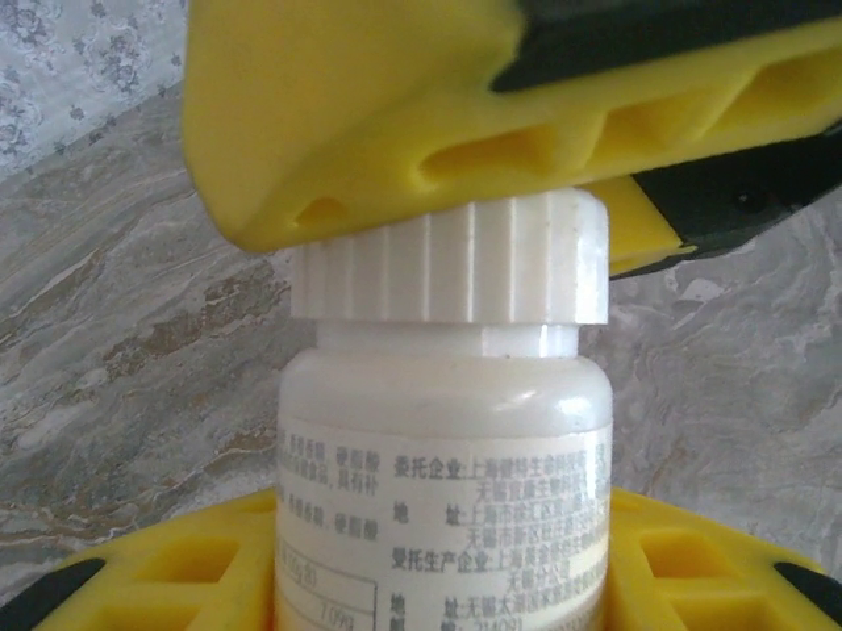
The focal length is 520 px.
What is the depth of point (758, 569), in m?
0.061
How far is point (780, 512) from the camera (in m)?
0.271
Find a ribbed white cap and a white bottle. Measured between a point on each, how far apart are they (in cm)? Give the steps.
Ribbed white cap: at (516, 259), depth ≈ 5.5 cm
White bottle: at (445, 430), depth ≈ 5.3 cm
Difference in the image plane ≈ 1.9 cm
Depth difference = 5.5 - 5.3 = 0.2 cm
Total distance = sqrt(difference in the image plane^2 + depth difference^2) = sqrt(1.9^2 + 0.2^2) = 1.9 cm
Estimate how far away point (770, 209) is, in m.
0.091
